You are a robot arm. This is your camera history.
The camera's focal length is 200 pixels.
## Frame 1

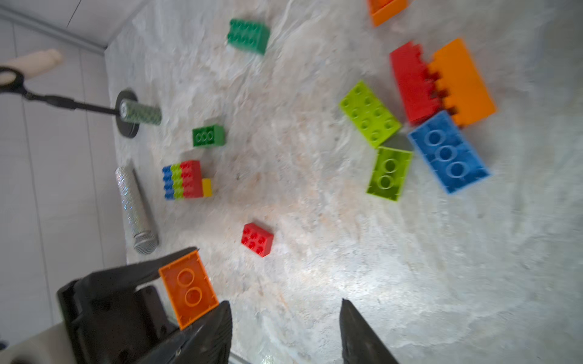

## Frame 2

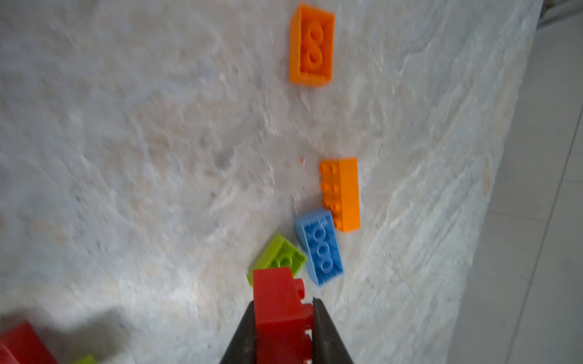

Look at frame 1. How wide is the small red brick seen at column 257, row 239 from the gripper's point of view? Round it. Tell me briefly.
That'd be about 4 cm.
